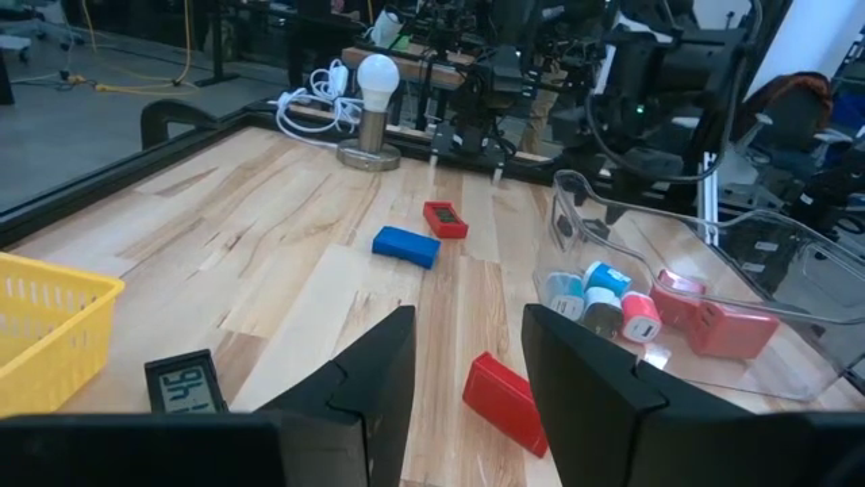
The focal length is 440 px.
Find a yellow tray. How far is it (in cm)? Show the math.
Pixel: (58, 299)
Edges: (62, 267), (62, 403)
Span in the image = 403 - 267 = 136 px
Physical span ≈ 7.3 cm
Depth = focal length * physical span / span in the image = 440 * 7.3 / 136 = 23.6 cm
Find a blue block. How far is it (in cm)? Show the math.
Pixel: (400, 244)
Edges: (376, 237), (435, 255)
Span in the image = sqrt((435 - 376)^2 + (255 - 237)^2) = 62 px
Physical span ≈ 6.2 cm
Depth = focal length * physical span / span in the image = 440 * 6.2 / 62 = 44.0 cm
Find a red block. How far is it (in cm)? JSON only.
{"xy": [731, 333], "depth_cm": 36.3}
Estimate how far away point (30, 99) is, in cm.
316.8
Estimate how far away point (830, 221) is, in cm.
73.7
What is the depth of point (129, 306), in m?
0.31
